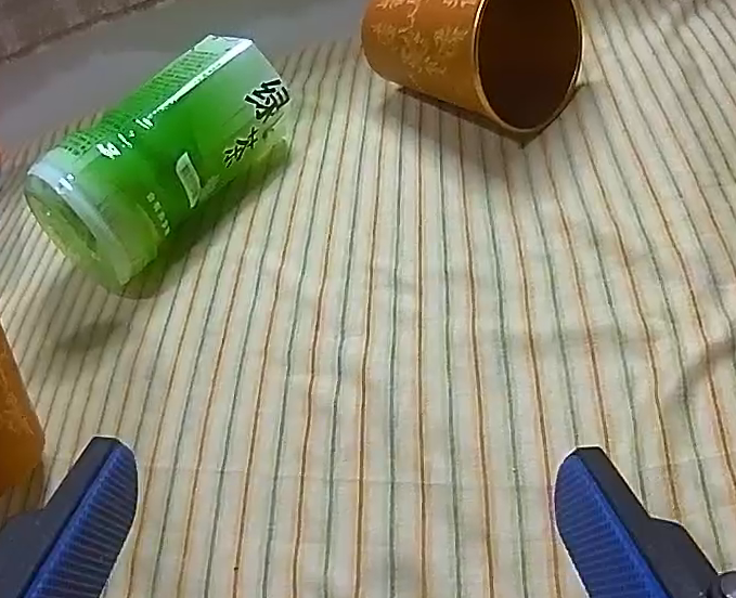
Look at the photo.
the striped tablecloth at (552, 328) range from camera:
21.5 centimeters
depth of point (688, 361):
19.0 centimeters
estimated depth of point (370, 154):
30.2 centimeters
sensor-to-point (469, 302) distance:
23.1 centimeters
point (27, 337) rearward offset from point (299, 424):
6.6 centimeters
